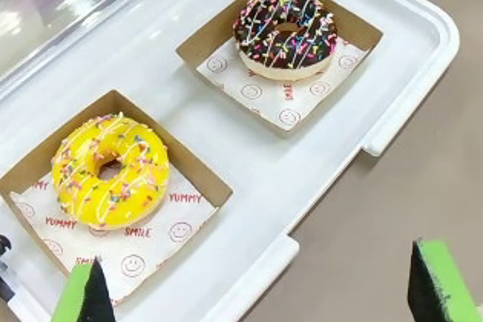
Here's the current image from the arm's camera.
Depth estimate for the yellow donut at <115, 201>, please. Say it as you would aloud. sixteen inches
Depth estimate for the sprinkled donut at <282, 31>, please. Say it as you would aloud. nineteen inches
Depth estimate for the cardboard tray at <31, 169>, please. Say it as you would aloud. seventeen inches
What's the grasp width for the yellow donut at <115, 201>? Say it as you would aloud. four inches
